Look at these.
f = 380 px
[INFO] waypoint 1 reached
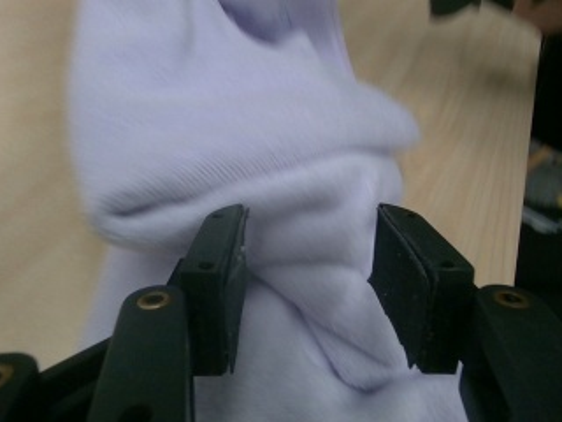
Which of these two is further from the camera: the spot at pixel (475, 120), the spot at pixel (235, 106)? The spot at pixel (475, 120)
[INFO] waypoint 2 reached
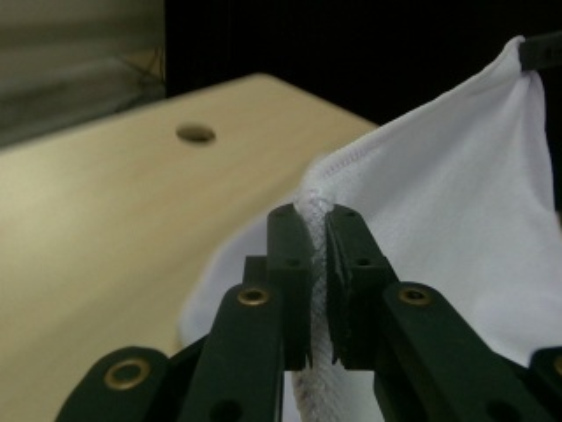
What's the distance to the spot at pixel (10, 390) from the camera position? Approximately 0.215 metres
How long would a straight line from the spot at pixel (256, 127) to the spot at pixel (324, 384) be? Approximately 0.456 metres
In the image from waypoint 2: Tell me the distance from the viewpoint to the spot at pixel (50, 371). Approximately 0.228 metres
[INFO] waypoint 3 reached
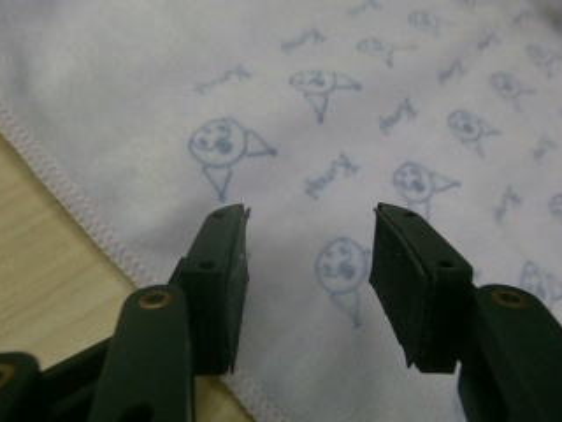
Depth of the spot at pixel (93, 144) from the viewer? Approximately 0.119 metres
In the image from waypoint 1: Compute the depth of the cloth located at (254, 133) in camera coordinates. Approximately 0.138 metres
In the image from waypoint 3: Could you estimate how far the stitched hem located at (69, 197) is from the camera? Approximately 0.119 metres
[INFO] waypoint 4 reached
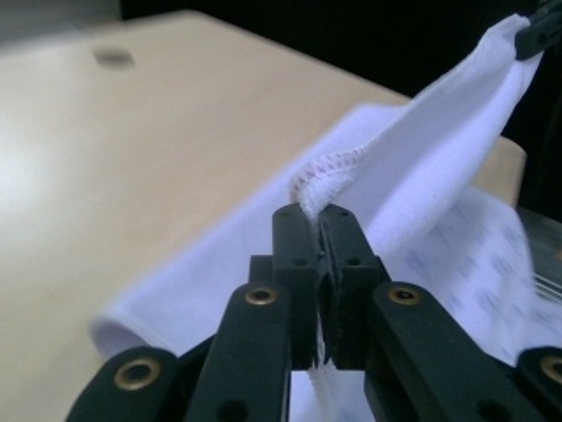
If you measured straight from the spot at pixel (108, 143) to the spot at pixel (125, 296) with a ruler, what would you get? Approximately 0.180 metres
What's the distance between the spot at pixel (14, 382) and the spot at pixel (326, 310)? Approximately 0.198 metres
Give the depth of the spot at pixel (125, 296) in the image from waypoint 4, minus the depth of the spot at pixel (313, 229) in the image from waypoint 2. 0.133 metres
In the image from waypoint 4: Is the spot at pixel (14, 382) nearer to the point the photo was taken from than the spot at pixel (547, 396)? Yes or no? No
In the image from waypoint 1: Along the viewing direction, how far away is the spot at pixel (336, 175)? Approximately 0.141 metres
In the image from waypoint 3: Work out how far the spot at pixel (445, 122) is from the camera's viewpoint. Approximately 0.191 metres
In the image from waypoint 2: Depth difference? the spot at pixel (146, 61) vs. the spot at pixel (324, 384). Approximately 1.983 metres
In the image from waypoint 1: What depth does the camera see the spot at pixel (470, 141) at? Approximately 0.279 metres
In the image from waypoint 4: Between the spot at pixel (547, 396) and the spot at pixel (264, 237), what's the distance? Approximately 0.252 metres
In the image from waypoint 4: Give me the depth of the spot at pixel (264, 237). Approximately 0.298 metres
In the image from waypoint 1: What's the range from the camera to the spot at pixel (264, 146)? Approximately 0.134 metres
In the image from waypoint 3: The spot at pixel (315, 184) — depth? Approximately 0.147 metres
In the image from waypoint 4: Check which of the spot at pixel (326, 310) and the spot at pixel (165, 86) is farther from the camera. The spot at pixel (165, 86)
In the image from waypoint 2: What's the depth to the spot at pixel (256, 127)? Approximately 0.521 metres
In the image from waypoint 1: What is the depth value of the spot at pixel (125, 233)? Approximately 0.116 metres
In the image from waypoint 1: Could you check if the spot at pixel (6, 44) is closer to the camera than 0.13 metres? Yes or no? No
